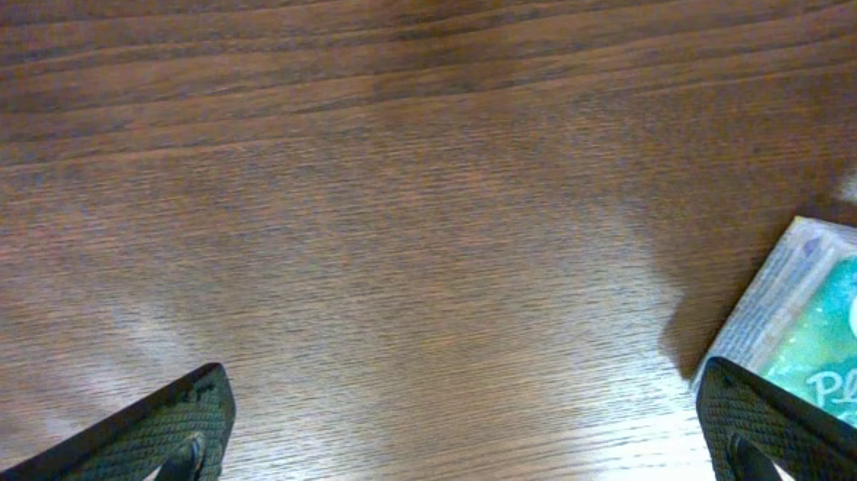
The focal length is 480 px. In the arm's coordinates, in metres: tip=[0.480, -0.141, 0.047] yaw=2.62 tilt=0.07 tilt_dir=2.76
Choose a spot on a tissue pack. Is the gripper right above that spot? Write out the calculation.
Tissue pack: pixel (829, 326)
Where the gripper would land: (453, 254)
Offset right in the image ≈ 0.105 m
Offset up in the image ≈ -0.011 m
Image right, in the arm's axes = (cos(yaw), sin(yaw)) = (cos(2.62), sin(2.62)) = (-0.867, 0.498)
Image up, in the arm's axes = (-sin(yaw), cos(yaw)) = (-0.498, -0.867)
Move = offset right * image right + offset up * image up = 0.105 * (-0.867, 0.498) + (-0.011) * (-0.498, -0.867) = (-0.086, 0.062) m
Goal = tip + move = (0.480, -0.141) + (-0.086, 0.062) = (0.394, -0.079) m
Distance to move = sqrt((-0.086)^2 + 0.062^2) = 0.106 m
Lined up (within 0.02 m)? 0.106 >= 0.02, so no
